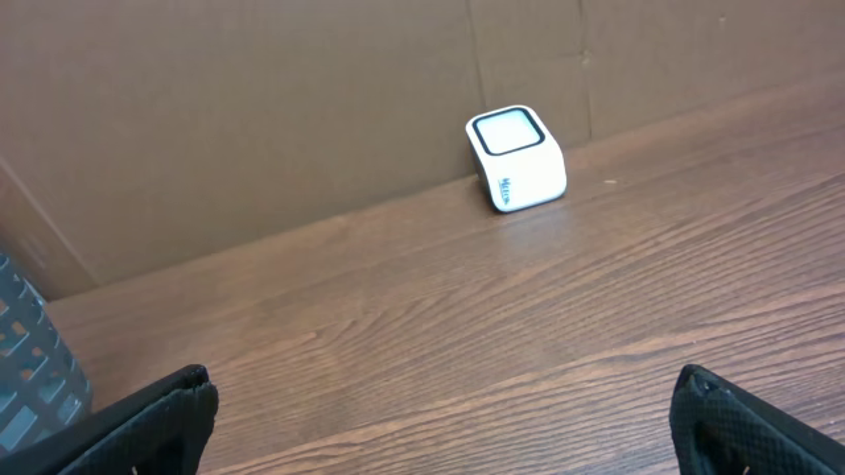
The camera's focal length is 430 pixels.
Prompt: How far must you still advance to be level with the dark grey plastic basket located at (45, 388)?
Response: 15cm

Prompt: What's the lateral misalignment of the dark grey plastic basket located at (45, 388) relative to the jaws?
Response: 27cm left

